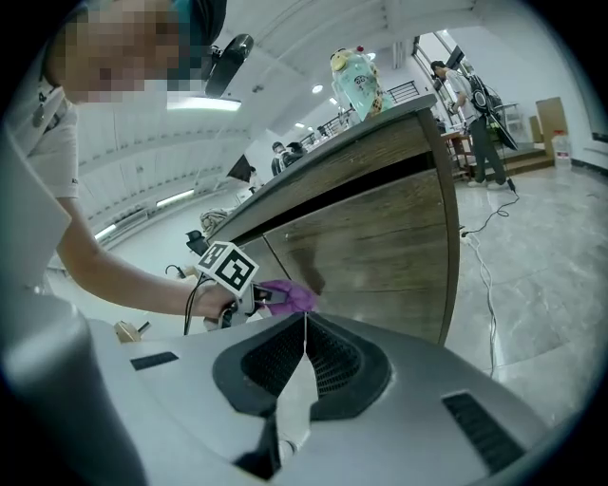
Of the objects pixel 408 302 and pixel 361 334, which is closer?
pixel 361 334

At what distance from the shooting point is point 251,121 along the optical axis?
2605mm

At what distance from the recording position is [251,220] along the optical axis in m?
0.349

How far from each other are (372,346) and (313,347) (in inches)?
1.89

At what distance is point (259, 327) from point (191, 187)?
504.0 centimetres

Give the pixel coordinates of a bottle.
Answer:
(359,84)

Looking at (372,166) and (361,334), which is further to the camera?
(372,166)

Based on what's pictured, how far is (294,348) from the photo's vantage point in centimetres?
9.0

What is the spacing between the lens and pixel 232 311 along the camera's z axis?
0.734 ft

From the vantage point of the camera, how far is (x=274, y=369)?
0.232 feet

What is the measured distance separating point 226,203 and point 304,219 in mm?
5950

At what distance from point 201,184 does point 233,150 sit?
5.410 ft

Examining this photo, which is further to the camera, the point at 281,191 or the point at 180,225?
the point at 180,225

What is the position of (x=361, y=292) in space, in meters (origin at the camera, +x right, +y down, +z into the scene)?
(0.126, 0.111, 0.303)

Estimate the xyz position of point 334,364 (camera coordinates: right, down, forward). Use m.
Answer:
(0.018, 0.074, 0.071)

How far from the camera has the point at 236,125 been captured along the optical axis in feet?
8.214

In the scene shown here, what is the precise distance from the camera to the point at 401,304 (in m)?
0.264

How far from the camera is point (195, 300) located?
200 millimetres
